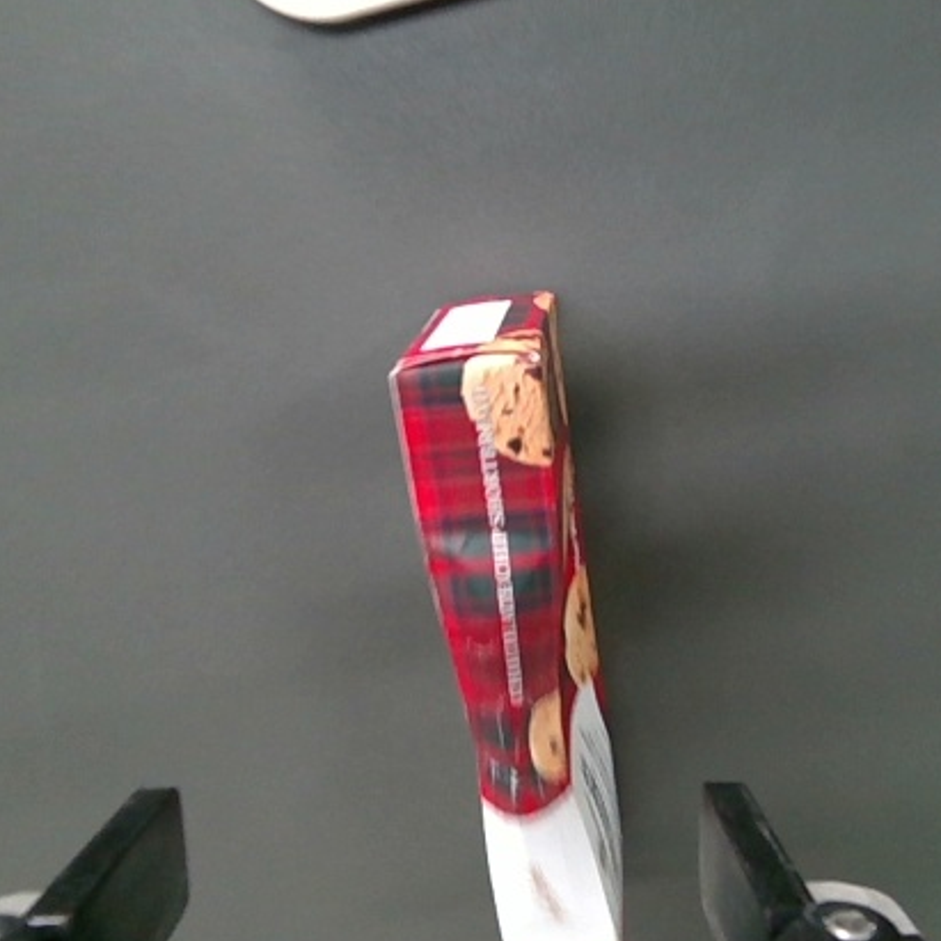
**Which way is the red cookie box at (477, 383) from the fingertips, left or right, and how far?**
0.3 inches right

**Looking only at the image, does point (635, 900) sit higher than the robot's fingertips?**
no

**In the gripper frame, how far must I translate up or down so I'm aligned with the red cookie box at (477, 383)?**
2.8 inches up

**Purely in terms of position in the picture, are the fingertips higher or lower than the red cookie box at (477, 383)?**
lower

